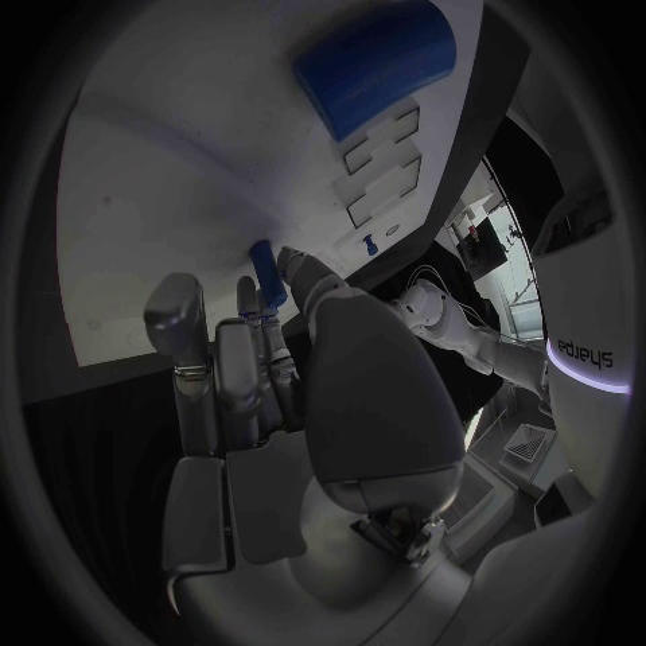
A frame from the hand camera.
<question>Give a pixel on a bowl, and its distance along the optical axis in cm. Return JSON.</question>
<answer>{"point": null, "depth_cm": null}</answer>
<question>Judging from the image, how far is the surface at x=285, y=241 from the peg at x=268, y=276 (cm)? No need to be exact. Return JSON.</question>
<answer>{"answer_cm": 3}</answer>
